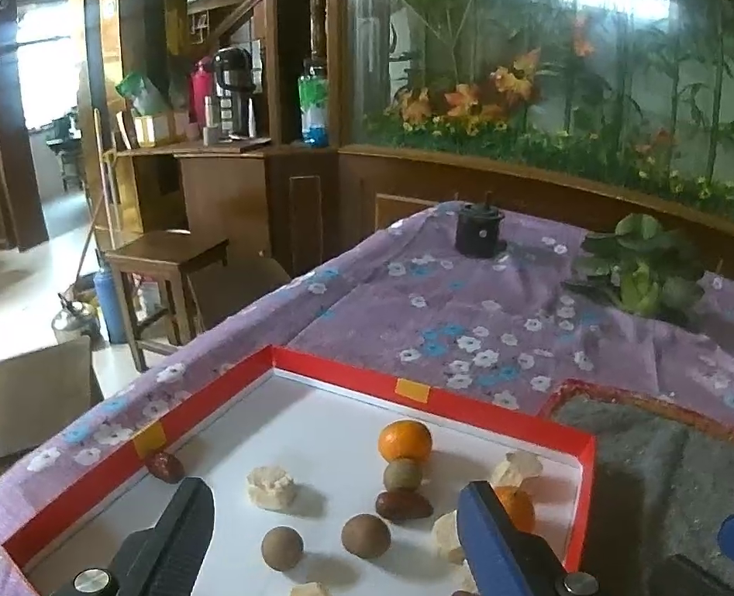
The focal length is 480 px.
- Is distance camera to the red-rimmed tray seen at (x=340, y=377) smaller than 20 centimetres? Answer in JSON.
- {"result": false}
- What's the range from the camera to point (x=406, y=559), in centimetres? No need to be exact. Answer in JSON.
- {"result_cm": 22}
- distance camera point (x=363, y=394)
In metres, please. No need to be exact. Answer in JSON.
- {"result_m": 0.35}
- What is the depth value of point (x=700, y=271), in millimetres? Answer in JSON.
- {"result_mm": 467}
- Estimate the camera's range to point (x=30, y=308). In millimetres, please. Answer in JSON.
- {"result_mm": 2082}
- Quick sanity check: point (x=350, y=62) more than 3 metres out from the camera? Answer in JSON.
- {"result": false}
